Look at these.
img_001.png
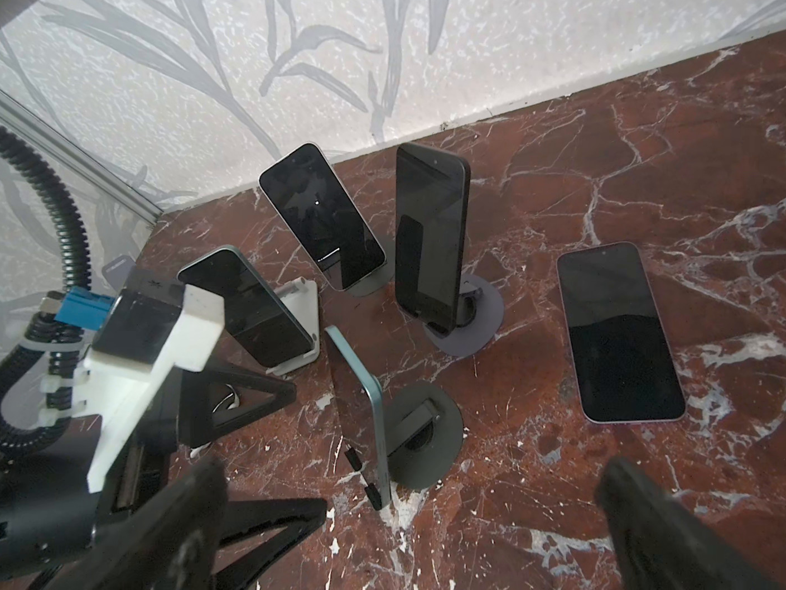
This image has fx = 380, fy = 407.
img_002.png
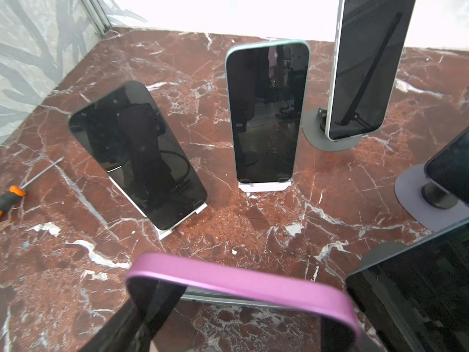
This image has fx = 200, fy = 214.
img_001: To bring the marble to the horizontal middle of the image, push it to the left.
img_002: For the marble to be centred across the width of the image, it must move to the right.
